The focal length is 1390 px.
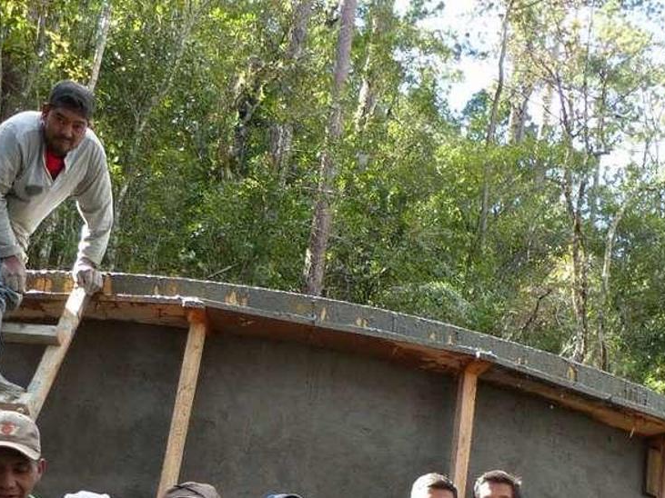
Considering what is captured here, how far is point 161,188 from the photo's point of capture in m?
18.8

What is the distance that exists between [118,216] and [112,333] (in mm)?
11552

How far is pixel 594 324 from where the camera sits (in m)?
25.1

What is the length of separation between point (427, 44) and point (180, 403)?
22.2m

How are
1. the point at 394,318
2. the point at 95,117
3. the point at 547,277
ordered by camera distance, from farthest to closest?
1. the point at 547,277
2. the point at 95,117
3. the point at 394,318

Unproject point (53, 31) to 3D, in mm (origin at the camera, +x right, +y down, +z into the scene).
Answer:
(-3706, -2892, 18395)

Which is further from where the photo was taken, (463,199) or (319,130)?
(463,199)

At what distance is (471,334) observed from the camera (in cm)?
655

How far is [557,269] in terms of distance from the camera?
26.6 metres

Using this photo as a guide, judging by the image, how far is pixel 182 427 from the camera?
6.36 m

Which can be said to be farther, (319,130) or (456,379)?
(319,130)

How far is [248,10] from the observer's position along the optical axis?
23.9m

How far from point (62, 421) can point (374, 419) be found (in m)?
1.50

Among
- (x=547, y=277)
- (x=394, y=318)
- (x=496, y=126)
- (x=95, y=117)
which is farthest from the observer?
(x=496, y=126)

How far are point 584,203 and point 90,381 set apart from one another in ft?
77.7

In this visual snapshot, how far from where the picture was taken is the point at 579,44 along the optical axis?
2914cm

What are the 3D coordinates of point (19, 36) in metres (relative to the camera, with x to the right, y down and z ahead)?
(-3.91, -2.65, 17.31)

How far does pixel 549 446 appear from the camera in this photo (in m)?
7.12

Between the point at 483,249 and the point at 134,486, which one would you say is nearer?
the point at 134,486

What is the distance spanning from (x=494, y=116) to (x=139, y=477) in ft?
89.6

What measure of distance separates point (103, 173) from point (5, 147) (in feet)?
1.81

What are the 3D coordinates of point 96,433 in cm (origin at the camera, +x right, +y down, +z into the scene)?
(-113, 88, 664)

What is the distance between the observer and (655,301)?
87.9 ft
